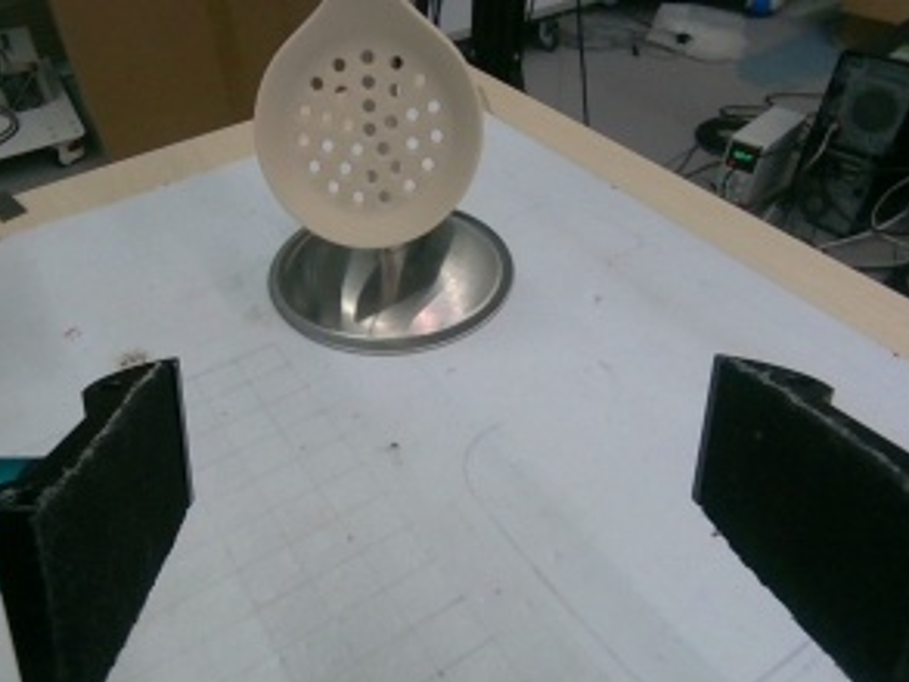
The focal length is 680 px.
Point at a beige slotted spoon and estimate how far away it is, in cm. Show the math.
Location: (364, 110)
Edge pixels: (290, 213), (447, 41)
Span in the image = √((447 - 290)² + (213 - 41)²) = 233 px
Physical span ≈ 11.1 cm
Depth = focal length × physical span / span in the image = 680 × 11.1 / 233 = 32.4 cm
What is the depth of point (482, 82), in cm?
64.1
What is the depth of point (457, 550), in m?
0.278
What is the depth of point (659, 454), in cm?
30.6
